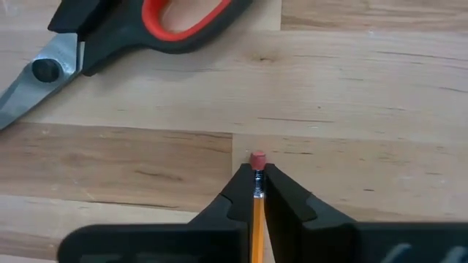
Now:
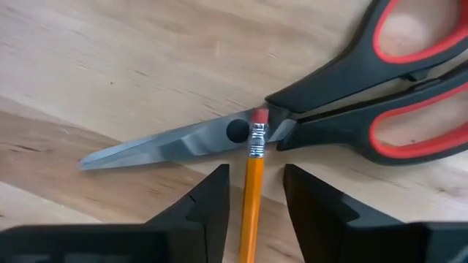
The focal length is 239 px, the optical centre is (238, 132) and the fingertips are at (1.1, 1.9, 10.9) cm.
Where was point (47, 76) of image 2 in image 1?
out of view
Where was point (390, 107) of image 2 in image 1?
out of view
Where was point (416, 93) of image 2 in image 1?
out of view
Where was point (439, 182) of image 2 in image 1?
[255, 51]
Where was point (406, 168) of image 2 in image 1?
[217, 48]
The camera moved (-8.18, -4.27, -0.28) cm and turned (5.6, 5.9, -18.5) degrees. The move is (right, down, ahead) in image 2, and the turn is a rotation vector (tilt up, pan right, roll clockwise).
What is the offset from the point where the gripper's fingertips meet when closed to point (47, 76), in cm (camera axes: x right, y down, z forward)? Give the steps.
Same point in image 1: out of view, so can't triangulate
Depth ≈ 10.8 cm
Right of the camera ≈ -8.8 cm
Down from the camera ≈ -2.6 cm
Offset = (right, down, depth) - fingertips = (-8.8, -2.6, 10.8) - (1.1, 1.9, 10.9) = (-9.9, -4.5, -0.1) cm
Between the fingers? no
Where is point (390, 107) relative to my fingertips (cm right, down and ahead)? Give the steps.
Same point in image 1: out of view, so can't triangulate
Depth ≈ 9.1 cm
Right of the camera = (x - centre x) · depth / focal length = (390 - 238) · 9.1 / 239 = 5.8 cm
Down from the camera = (y - centre y) · depth / focal length = (107 - 132) · 9.1 / 239 = -1.0 cm
Offset = (right, down, depth) - fingertips = (5.8, -1.0, 9.1) - (1.1, 1.9, 10.9) = (4.7, -2.9, -1.8) cm
Between the fingers? no
